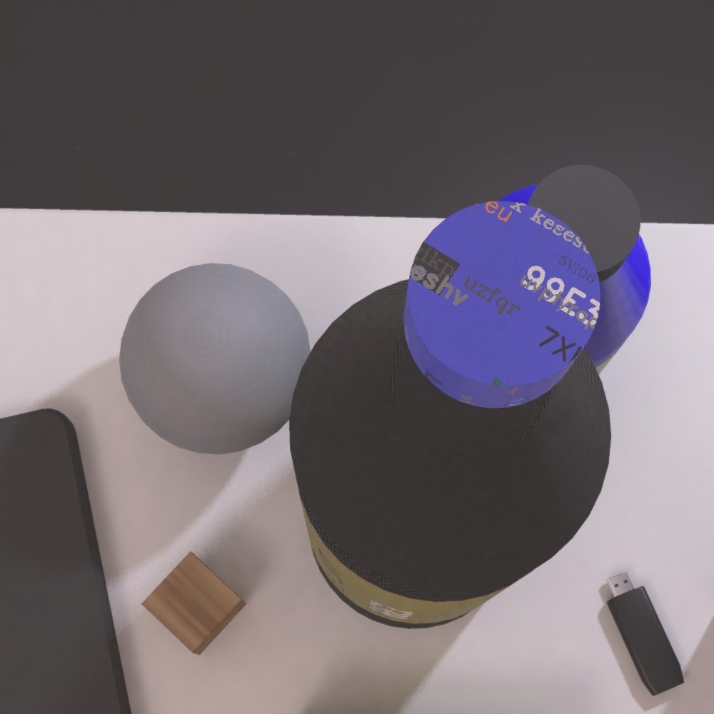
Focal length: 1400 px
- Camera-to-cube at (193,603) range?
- 47.9cm
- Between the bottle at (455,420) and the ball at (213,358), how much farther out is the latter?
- 20.9cm
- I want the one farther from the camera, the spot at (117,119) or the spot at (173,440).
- the spot at (117,119)
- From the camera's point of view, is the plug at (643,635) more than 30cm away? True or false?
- true
